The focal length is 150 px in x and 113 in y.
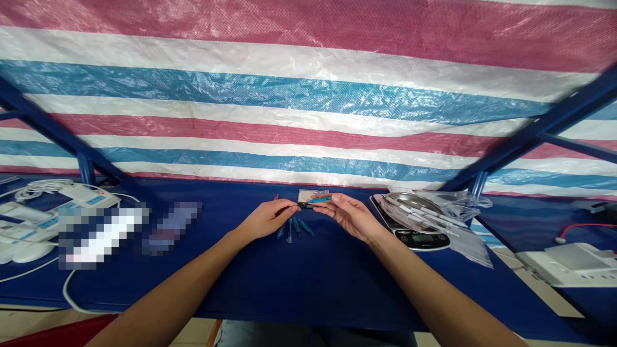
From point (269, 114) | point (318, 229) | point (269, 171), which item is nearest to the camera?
point (269, 114)

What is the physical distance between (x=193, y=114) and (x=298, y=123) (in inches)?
10.94

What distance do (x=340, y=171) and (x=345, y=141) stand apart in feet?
0.496

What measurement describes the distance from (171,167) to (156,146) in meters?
0.110

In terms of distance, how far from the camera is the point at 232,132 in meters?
0.416

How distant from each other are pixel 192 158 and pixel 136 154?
6.64 inches

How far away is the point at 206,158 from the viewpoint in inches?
19.02

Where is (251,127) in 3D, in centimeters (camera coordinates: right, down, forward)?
(-15.4, -16.3, 39.5)

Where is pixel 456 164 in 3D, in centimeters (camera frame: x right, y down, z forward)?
(41.3, -3.4, 46.9)

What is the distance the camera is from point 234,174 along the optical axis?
1.739 ft

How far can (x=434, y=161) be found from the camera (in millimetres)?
471

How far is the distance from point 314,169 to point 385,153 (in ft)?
0.732

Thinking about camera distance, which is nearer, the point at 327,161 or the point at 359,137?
the point at 359,137

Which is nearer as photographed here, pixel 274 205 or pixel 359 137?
pixel 274 205

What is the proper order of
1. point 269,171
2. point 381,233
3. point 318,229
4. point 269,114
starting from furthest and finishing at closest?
point 269,171 > point 318,229 > point 269,114 > point 381,233

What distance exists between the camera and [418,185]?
54.8cm

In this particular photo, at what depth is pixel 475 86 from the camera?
0.320 m

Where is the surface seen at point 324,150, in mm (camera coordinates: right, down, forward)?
(48, -93, 469)

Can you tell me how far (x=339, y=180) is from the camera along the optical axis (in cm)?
55.4

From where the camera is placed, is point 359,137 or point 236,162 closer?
point 359,137

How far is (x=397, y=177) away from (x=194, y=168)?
0.690 meters

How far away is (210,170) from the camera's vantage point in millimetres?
513

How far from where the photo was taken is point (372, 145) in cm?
43.5
